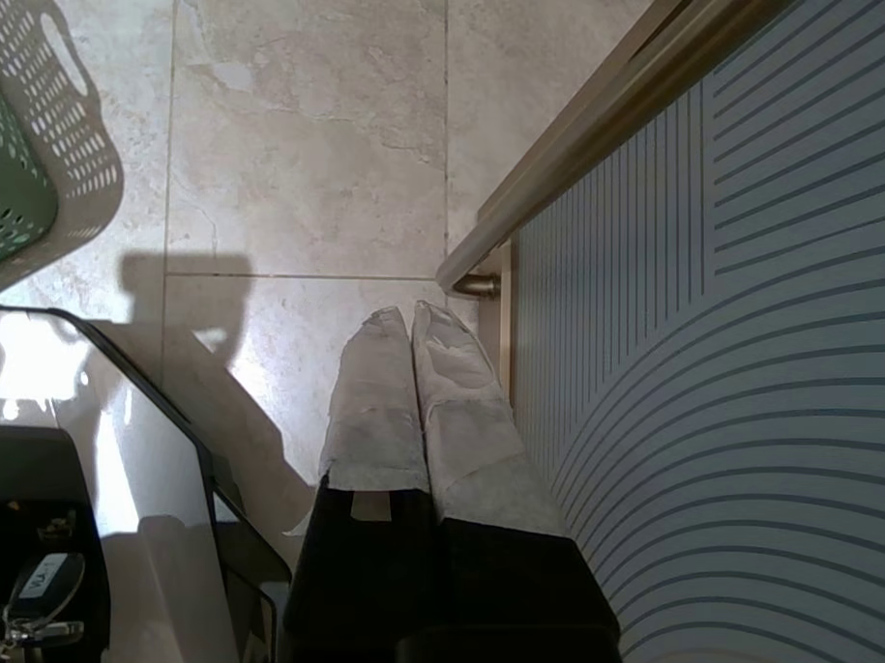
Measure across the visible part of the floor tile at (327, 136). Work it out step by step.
Actual span: about 32.0 cm
Edge pixels: (173, 133), (443, 139)
Apparent span = sqrt((443 - 173)^2 + (139 - 133)^2) = 270 px
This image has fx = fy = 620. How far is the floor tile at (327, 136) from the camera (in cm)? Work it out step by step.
Distance from the camera = focal length * actual span / apparent span = 620 * 32.0 / 270 = 73.5 cm
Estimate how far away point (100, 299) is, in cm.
71.7
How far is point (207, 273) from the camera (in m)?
0.724
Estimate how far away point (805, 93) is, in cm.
24.1
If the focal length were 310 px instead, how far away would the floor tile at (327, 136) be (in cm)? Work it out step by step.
Distance from the camera = focal length * actual span / apparent span = 310 * 32.0 / 270 = 36.7 cm
